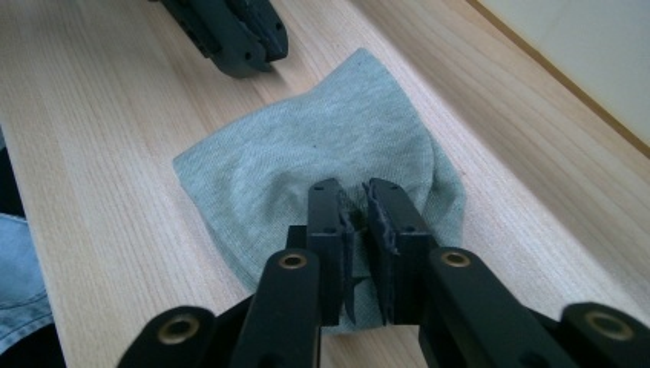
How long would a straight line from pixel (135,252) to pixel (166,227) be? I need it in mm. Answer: 15mm
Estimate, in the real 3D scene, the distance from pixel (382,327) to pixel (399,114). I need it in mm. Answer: 72mm
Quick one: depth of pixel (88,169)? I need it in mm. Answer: 143mm
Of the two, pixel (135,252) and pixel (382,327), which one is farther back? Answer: pixel (135,252)
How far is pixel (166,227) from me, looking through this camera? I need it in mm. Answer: 131mm
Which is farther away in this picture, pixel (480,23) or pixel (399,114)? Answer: pixel (480,23)
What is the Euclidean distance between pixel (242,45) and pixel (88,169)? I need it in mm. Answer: 86mm
